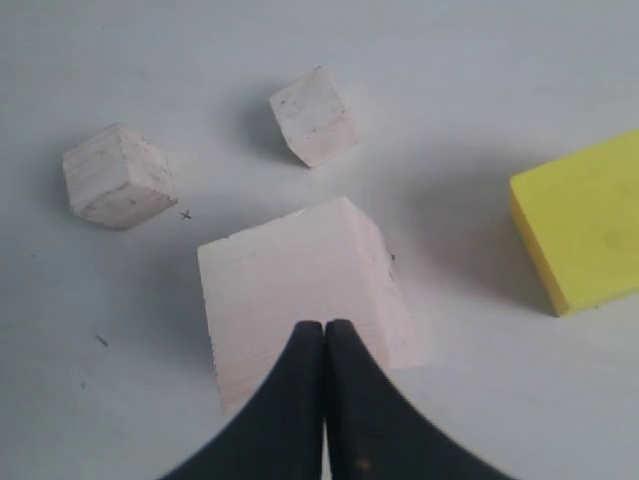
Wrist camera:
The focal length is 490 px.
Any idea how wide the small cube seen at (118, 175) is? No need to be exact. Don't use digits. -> Seven centimetres.
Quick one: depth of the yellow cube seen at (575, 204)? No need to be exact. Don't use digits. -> Twenty-one centimetres.
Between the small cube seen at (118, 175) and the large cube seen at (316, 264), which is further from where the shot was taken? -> The small cube.
